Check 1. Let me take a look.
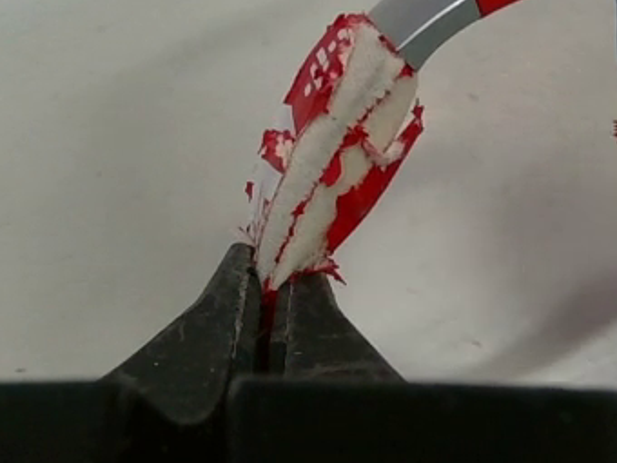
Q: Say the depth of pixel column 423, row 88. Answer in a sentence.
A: I'd estimate 292 millimeters.
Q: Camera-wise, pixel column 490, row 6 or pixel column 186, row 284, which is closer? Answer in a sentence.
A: The nearer one is pixel column 490, row 6.
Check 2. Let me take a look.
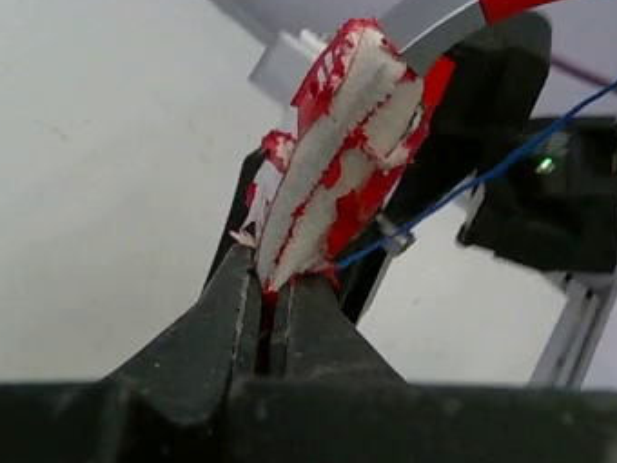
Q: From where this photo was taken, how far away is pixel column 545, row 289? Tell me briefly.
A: Around 774 millimeters.
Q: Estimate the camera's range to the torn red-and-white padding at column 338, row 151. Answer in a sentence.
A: It's about 113 millimeters away.
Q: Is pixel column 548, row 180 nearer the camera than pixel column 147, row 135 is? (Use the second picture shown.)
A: Yes.
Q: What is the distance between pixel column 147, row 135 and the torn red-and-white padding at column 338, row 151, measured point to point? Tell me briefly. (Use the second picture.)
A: ~583 millimeters
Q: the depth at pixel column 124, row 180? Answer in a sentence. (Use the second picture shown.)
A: The depth is 628 millimeters.
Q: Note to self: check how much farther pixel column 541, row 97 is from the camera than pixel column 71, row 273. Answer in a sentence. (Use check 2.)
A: That's about 190 millimeters.
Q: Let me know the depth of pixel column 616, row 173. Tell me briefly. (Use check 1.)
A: Close to 289 millimeters.
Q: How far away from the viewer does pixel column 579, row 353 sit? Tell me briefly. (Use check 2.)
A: Maybe 737 millimeters.
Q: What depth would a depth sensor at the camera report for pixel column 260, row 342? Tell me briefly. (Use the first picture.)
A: 100 millimeters or so.
